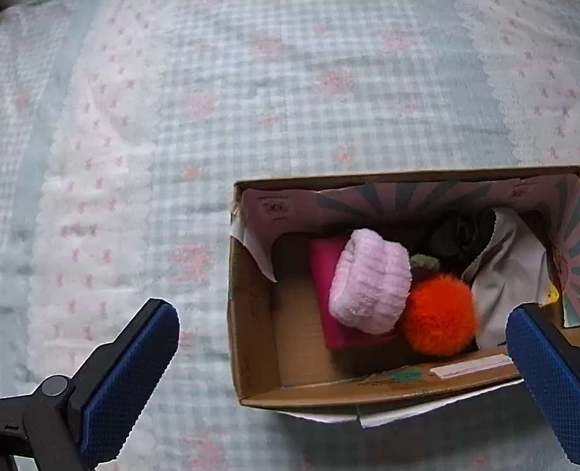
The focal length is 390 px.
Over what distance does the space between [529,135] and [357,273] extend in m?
0.301

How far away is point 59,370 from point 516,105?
646mm

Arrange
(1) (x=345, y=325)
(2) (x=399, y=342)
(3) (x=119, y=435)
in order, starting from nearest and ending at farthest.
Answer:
1. (3) (x=119, y=435)
2. (1) (x=345, y=325)
3. (2) (x=399, y=342)

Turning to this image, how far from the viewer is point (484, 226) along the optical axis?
315mm

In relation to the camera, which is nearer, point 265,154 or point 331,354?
point 331,354

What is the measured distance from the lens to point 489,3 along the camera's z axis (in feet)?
1.520

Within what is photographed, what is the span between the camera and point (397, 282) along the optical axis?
294mm

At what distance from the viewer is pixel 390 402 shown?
0.836 ft

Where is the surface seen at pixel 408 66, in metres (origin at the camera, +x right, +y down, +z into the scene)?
(0.145, -0.213, 0.442)

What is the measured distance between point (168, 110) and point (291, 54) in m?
0.176

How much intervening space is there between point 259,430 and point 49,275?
1.020ft

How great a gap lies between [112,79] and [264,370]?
45.5 cm

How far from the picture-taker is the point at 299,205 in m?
0.338

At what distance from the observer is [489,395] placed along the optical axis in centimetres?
32.2

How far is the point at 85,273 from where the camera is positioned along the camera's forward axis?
1.366 ft

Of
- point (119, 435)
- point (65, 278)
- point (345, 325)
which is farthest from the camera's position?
point (65, 278)

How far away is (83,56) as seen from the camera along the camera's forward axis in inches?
20.86

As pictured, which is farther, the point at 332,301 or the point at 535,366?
the point at 332,301

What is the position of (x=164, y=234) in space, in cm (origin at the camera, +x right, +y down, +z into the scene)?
(-13.9, 0.1, 41.7)

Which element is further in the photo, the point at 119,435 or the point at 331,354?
the point at 331,354

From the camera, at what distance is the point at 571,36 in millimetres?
427

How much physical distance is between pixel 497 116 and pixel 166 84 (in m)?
0.433

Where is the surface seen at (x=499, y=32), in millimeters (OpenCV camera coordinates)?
(293, -287, 443)
